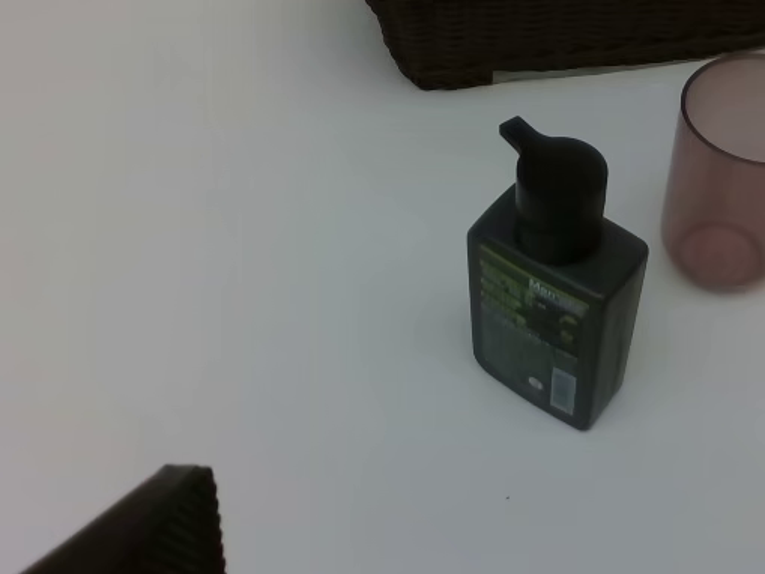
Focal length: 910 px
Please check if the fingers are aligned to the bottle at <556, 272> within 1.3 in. no
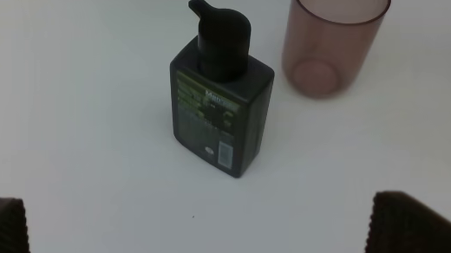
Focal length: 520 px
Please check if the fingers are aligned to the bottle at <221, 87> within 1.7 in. no
